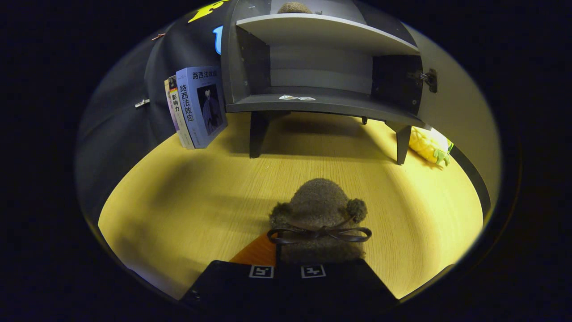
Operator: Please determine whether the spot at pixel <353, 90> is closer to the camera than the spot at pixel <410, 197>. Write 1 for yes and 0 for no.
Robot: 0
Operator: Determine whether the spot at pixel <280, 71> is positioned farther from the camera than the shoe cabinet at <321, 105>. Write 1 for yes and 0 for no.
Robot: 1
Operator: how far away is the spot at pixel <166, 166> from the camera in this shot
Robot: 256 mm.
